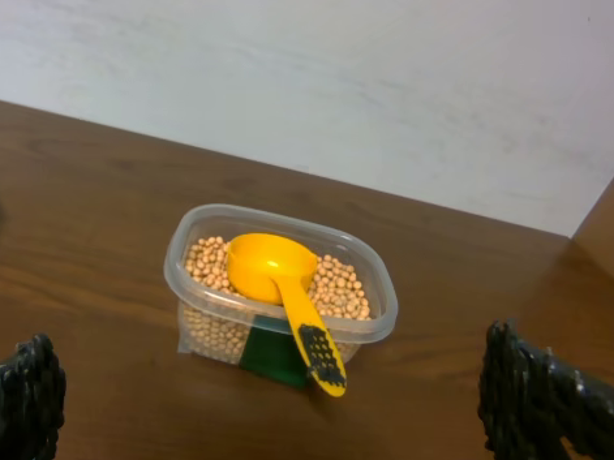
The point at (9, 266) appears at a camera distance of 12.0 inches.
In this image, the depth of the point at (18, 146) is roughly 17.8 inches.
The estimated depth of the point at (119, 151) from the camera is 20.1 inches.
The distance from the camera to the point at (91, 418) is 9.1 inches.
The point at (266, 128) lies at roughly 23.3 inches from the camera.
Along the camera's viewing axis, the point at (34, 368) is 3.2 inches out.
